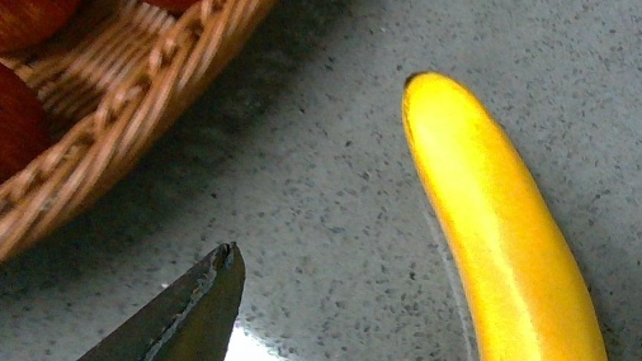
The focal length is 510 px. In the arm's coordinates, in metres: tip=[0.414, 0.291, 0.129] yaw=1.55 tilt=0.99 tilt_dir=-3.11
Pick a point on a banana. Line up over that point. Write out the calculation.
Banana: at (505, 250)
Where the gripper would land: (429, 317)
Error right in the image: about 0.024 m
Error up in the image: about 0.015 m
Image right, in the arm's axes = (cos(yaw), sin(yaw)) = (cos(1.55), sin(1.55)) = (0.021, 1.000)
Image up, in the arm's axes = (-sin(yaw), cos(yaw)) = (-1.000, 0.021)
Move = error right * image right + error up * image up = 0.024 * (0.021, 1.000) + 0.015 * (-1.000, 0.021) = (-0.014, 0.024) m
Goal = tip + move = (0.414, 0.291) + (-0.014, 0.024) = (0.400, 0.315) m
Distance to move = sqrt((-0.014)^2 + 0.024^2) = 0.028 m
Lined up before moving (within 0.02 m)? 0.028 >= 0.02, so no
